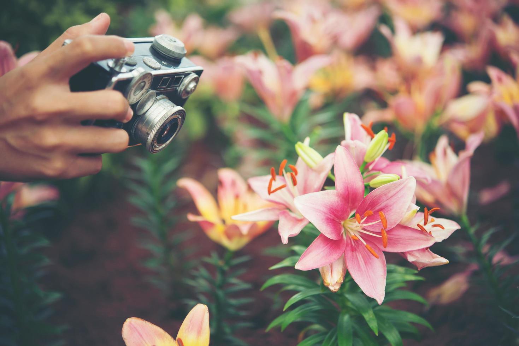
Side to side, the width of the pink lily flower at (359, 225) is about 5.1 inches.
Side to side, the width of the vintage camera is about 5.3 inches.
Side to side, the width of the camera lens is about 1.9 inches.
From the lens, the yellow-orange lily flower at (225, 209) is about 19.5 inches away.
